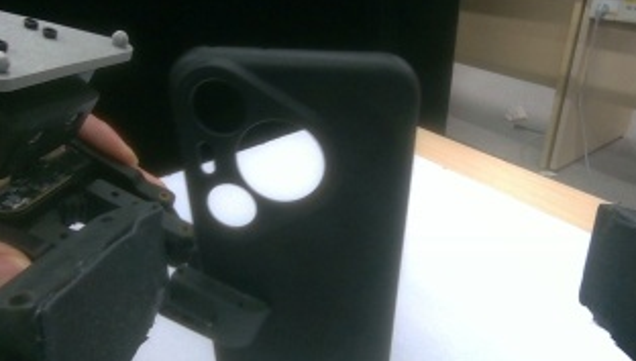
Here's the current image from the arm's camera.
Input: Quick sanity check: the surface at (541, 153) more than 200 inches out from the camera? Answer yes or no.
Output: No.
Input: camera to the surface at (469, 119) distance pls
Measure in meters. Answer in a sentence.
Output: From where the picture was taken, the surface at (469, 119) is about 2.202 meters away.
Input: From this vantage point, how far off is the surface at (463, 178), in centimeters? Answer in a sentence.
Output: The z-distance from the camera to the surface at (463, 178) is 46.7 centimeters.
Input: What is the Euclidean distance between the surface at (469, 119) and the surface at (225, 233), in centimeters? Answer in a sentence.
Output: The surface at (469, 119) and the surface at (225, 233) are 221.6 centimeters apart.
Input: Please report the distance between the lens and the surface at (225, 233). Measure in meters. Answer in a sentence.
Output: The range from the camera to the surface at (225, 233) is 0.160 meters.
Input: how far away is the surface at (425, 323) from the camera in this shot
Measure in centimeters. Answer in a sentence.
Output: The surface at (425, 323) has a depth from the camera of 30.2 centimeters.
